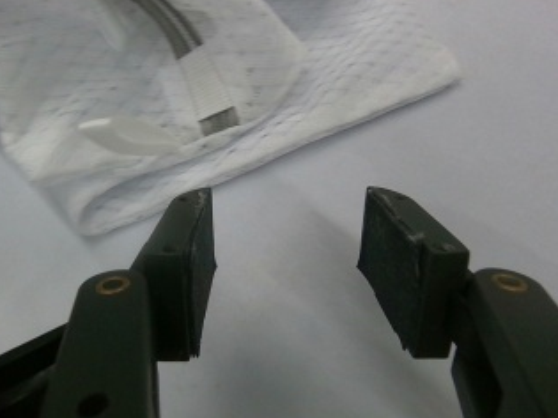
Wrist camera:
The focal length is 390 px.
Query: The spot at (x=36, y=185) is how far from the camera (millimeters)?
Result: Estimated at 145 mm.
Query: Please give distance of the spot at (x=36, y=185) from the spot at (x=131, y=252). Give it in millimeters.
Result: 50 mm or so.
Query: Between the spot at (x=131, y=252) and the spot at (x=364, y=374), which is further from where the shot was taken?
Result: Looks like the spot at (x=131, y=252).
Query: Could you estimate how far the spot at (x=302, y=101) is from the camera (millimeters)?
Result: Approximately 144 mm.
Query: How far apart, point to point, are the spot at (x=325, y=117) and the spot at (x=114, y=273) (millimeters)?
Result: The distance is about 93 mm.
